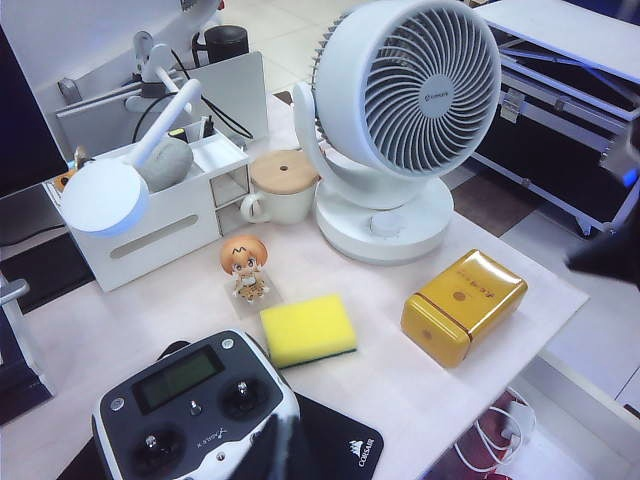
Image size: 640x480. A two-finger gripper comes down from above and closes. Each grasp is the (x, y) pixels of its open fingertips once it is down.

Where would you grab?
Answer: [[210, 263], [277, 257]]

